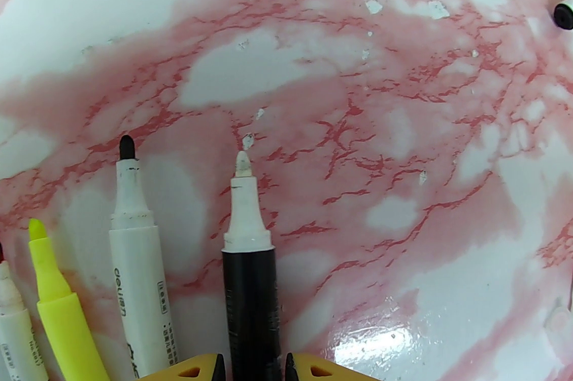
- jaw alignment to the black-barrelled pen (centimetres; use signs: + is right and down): 0.5, -1.9
